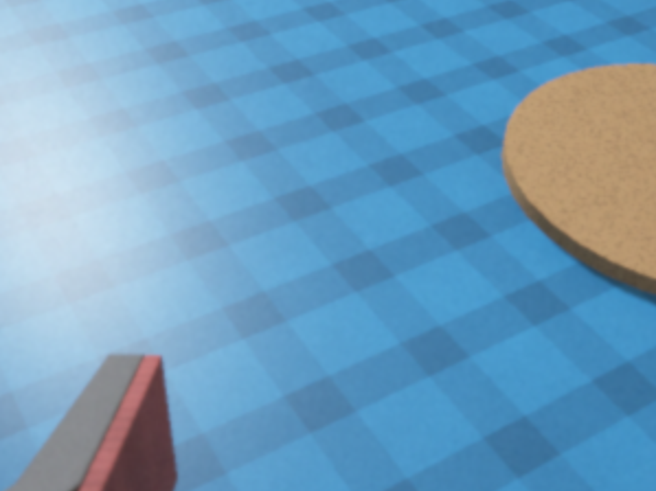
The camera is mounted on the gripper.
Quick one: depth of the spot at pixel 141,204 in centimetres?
Around 17.9 cm.
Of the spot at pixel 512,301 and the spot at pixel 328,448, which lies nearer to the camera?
The spot at pixel 328,448.
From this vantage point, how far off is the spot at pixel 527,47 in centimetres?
Around 23.5 cm.
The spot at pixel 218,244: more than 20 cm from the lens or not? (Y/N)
N.
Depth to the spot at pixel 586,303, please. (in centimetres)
Around 15.8 cm.
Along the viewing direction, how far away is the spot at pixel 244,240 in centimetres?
Around 17.1 cm.
